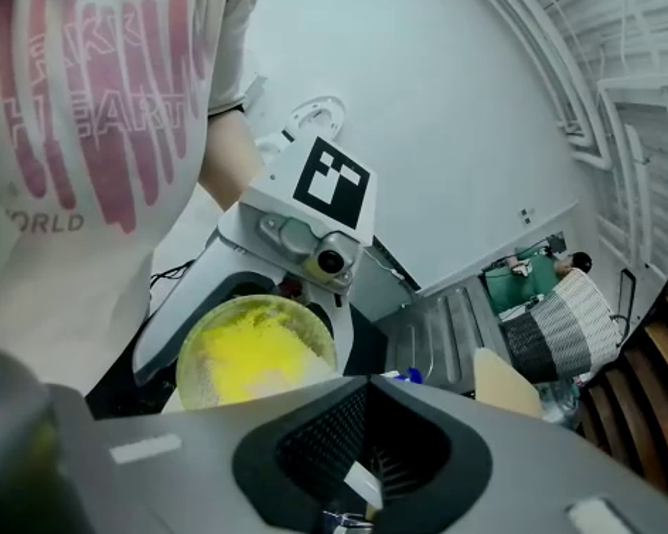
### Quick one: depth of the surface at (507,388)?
36.3 cm

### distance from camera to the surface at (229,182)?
26.7 cm

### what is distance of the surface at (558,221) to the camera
149.3 cm

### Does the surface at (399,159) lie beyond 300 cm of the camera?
no

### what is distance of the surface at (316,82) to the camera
154.5 cm

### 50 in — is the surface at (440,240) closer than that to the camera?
no

